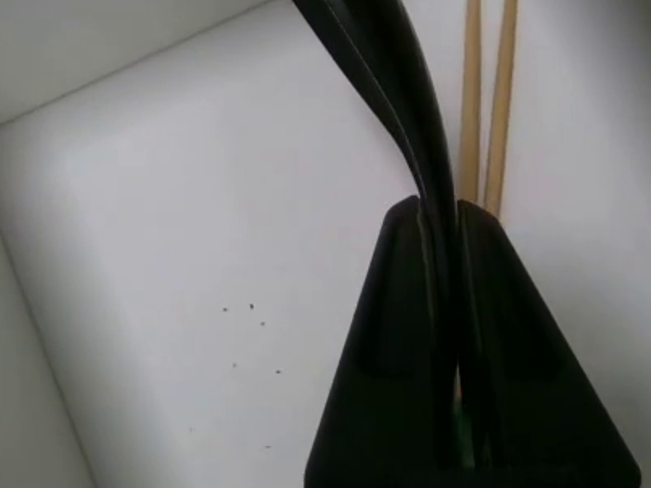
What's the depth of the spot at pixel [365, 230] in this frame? ~8.0 inches
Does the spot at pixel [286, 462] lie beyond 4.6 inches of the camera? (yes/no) yes
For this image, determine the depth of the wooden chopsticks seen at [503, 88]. ~8.0 inches
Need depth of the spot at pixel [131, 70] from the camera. ~8.3 inches
